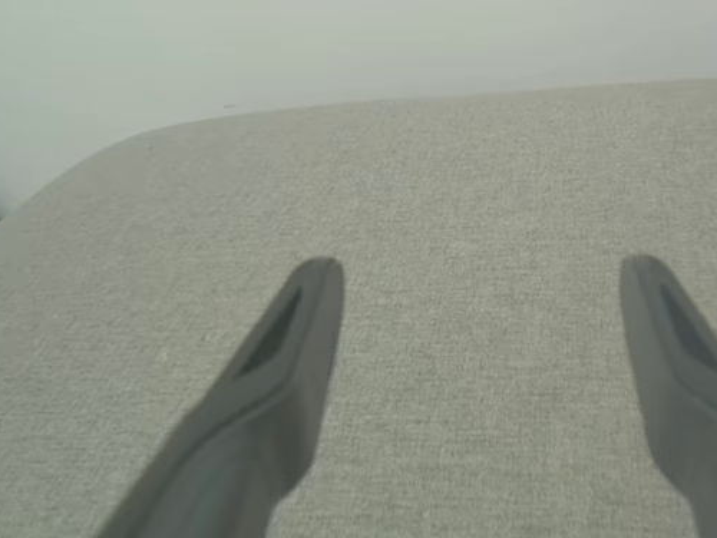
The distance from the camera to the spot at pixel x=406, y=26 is 0.614m.
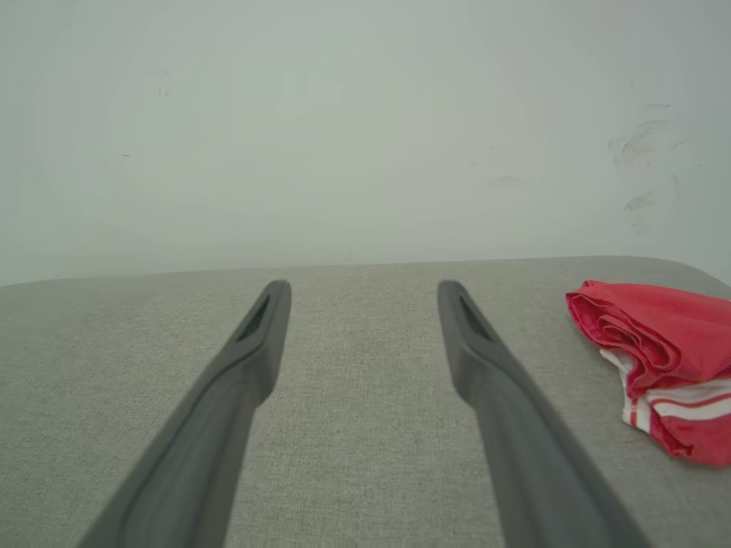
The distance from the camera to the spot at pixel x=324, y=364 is 0.307m.
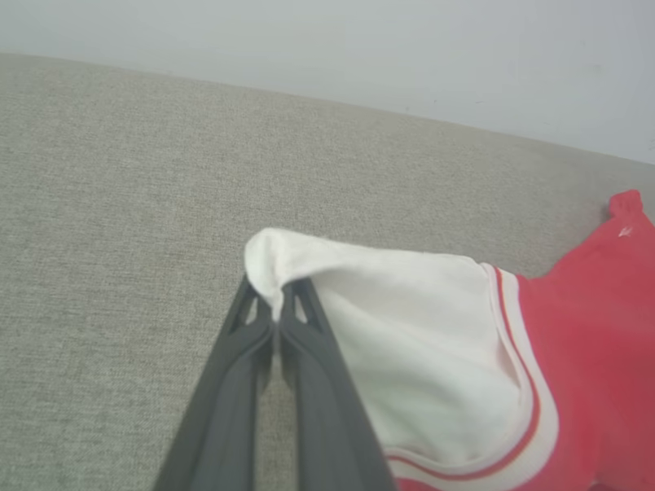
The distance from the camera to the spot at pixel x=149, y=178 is 0.252m.
